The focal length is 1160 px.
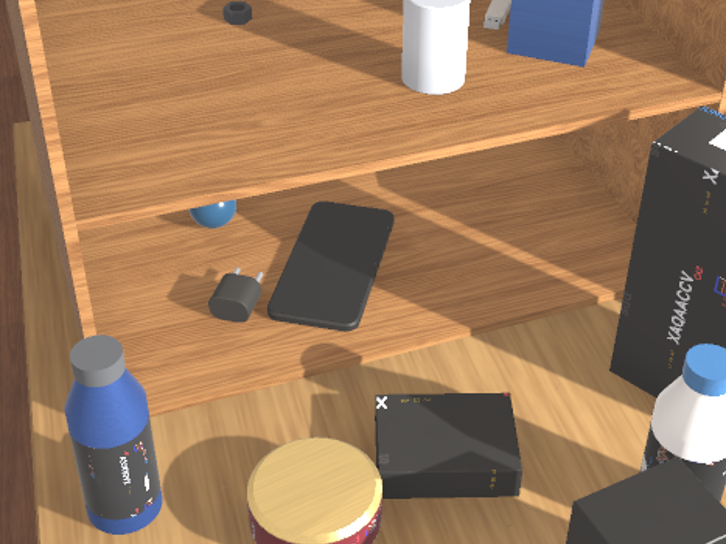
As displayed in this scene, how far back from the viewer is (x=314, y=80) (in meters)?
0.833

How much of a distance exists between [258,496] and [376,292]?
0.236 meters

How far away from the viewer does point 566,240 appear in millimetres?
969

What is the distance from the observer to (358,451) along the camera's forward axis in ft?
2.485

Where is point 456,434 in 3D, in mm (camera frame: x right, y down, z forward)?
(62, 108, 779)

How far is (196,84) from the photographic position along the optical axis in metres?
0.827

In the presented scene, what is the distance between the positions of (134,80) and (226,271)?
18.1 cm

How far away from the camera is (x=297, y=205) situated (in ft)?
3.295

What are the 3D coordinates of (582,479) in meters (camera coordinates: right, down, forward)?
(0.147, 0.139, 0.785)

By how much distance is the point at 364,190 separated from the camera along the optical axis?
3.354 ft

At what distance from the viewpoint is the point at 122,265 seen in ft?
3.094

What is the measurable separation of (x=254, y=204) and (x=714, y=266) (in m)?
0.418

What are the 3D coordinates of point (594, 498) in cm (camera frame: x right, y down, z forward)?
(12.9, 12.6, 65.2)

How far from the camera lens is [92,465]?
2.330ft

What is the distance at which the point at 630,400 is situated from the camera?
84.0 centimetres
